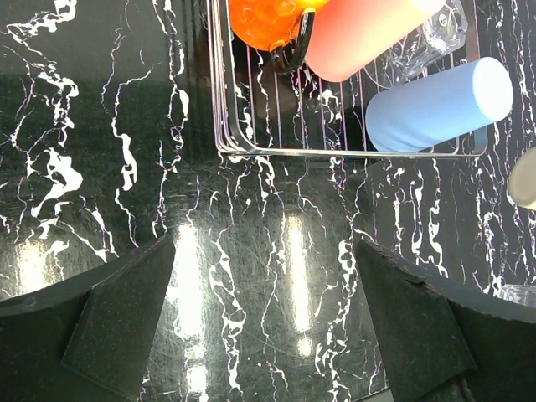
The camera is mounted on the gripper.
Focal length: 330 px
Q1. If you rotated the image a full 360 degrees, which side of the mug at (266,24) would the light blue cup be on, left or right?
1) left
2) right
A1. 2

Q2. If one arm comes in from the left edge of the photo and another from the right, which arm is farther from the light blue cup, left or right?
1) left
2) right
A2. 1

